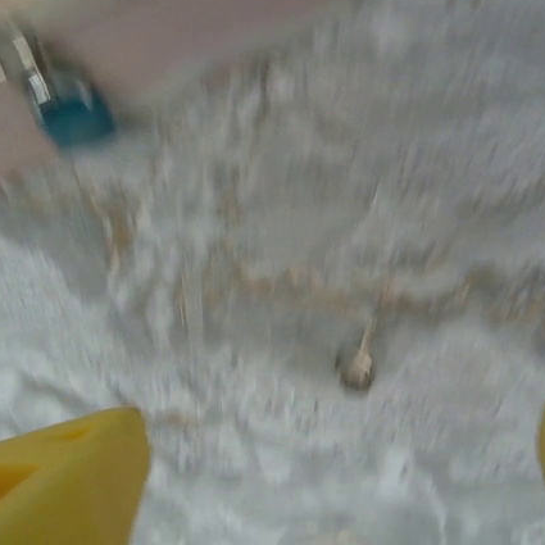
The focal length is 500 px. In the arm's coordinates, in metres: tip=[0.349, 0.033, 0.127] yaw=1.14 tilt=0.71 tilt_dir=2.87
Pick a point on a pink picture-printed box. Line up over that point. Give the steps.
Pink picture-printed box: pixel (154, 12)
Where the gripper would land: (378, 398)
Error right in the image: about -0.066 m
Error up in the image: about 0.127 m
Image right, in the arm's axes = (cos(yaw), sin(yaw)) = (cos(1.14), sin(1.14)) = (0.418, 0.909)
Image up, in the arm's axes = (-sin(yaw), cos(yaw)) = (-0.909, 0.418)
Move = error right * image right + error up * image up = -0.066 * (0.418, 0.909) + 0.127 * (-0.909, 0.418) = (-0.143, -0.007) m
New position = tip + move = (0.349, 0.033) + (-0.143, -0.007) = (0.206, 0.026) m
Distance to move = sqrt((-0.143)^2 + (-0.007)^2) = 0.143 m
Already lined up (within 0.02 m)? 0.143 >= 0.02, so no
